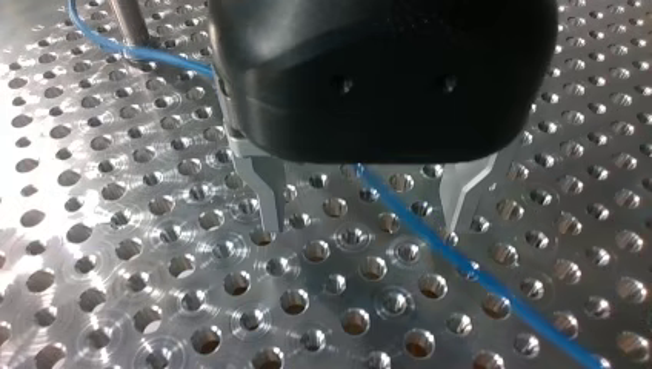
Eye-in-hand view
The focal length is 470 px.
Q: camera to the bench at 116,292 distance pls
[millimeters] Answer in a sentence.
A: The bench at 116,292 is at a depth of 151 mm.
Q: Any idea how far the point at 2,182 is from the plain round metal post at 129,23? [millimeters] Answer in a sentence.
A: The 3D distance between the point at 2,182 and the plain round metal post at 129,23 comes to 89 mm.
Q: Tell me the distance from the camera to the plain round metal post at 129,23. [millimeters] Answer in a sentence.
A: The depth of the plain round metal post at 129,23 is 215 mm.
